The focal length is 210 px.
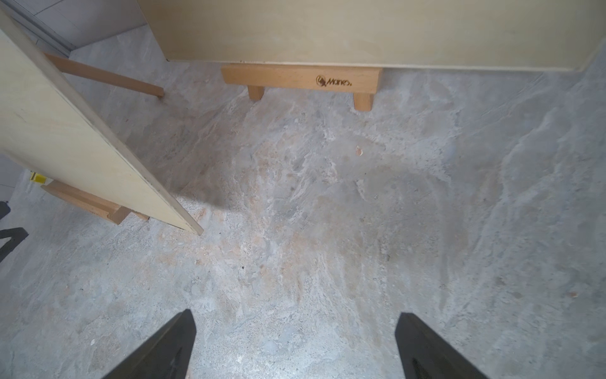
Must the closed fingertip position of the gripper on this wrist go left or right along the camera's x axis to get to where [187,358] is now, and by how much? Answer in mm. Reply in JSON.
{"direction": "left", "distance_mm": 44}

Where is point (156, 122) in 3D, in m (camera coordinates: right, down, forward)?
(-0.252, -0.132, 0.389)

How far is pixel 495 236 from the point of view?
187mm

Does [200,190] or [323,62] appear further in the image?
[200,190]

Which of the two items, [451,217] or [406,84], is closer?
[451,217]

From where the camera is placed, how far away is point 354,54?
21.0cm

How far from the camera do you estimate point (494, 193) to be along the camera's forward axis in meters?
0.196

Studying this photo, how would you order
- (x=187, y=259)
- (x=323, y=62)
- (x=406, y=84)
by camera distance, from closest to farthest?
(x=323, y=62)
(x=406, y=84)
(x=187, y=259)

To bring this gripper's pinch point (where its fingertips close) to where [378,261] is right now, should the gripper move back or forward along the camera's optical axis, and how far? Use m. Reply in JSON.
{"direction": "forward", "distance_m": 0.118}

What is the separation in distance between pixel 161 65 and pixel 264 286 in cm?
45.6

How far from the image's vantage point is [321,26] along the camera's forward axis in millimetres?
206

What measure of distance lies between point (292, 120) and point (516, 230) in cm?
25.6

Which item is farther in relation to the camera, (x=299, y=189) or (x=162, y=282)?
(x=162, y=282)

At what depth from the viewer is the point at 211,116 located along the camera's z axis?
0.345 m

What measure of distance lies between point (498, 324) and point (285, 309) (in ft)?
0.612

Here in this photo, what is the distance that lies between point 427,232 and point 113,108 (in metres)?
0.605

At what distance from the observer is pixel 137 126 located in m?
0.405

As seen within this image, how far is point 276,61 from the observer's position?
25.3cm

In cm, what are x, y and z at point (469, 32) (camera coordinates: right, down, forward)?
(13.6, -12.0, 16.5)

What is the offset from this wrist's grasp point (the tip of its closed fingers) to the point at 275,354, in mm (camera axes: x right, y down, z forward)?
(-21, 101, 127)

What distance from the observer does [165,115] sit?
0.385 meters

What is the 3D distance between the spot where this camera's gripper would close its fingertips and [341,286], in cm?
13.6

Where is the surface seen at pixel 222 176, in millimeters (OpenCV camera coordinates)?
(-104, -30, 307)

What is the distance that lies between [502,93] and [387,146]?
0.387 ft

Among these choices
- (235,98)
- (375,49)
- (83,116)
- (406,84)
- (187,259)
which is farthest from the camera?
(235,98)

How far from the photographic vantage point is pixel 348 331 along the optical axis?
206 millimetres

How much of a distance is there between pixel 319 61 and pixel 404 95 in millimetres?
107
